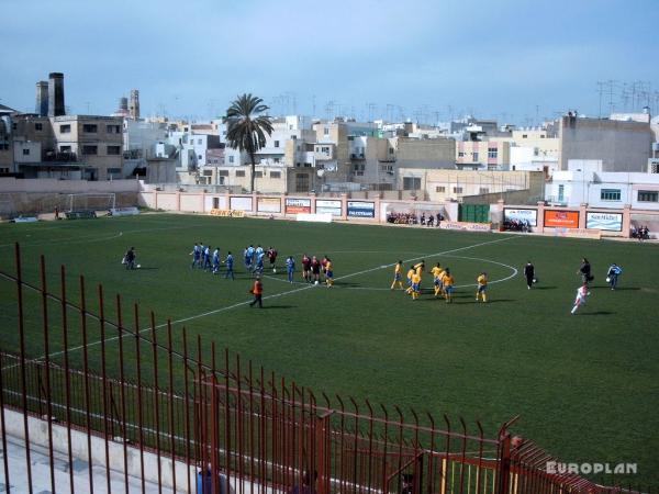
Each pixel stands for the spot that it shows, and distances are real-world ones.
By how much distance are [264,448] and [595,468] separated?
8282 millimetres

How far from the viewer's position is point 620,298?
101ft

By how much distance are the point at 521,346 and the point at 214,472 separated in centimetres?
1688

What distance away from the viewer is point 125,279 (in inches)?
1359

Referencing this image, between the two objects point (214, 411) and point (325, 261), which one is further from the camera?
point (325, 261)

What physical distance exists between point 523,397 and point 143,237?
3950 centimetres

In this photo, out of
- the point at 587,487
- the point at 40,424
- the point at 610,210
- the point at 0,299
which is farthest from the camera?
the point at 610,210

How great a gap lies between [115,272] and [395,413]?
76.7 feet

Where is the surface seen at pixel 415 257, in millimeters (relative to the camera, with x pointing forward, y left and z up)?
(42375, -4918, -595)

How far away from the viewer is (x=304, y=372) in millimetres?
19422

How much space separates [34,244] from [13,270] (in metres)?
10.6

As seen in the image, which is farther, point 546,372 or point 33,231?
point 33,231

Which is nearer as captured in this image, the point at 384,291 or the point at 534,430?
the point at 534,430

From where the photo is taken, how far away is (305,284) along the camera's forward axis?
3334cm

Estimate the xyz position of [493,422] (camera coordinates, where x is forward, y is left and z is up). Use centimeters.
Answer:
(1593, -352, -376)

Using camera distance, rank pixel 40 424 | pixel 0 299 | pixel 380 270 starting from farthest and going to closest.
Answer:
pixel 380 270
pixel 0 299
pixel 40 424

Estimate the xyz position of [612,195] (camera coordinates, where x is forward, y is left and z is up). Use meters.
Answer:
(67.00, -25.51, 4.61)

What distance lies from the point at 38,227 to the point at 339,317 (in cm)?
4075

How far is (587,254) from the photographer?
148 ft

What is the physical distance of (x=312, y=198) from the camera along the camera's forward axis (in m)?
68.5

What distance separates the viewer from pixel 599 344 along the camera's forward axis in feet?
75.2

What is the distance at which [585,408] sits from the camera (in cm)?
1684

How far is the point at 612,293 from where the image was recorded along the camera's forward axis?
104 ft
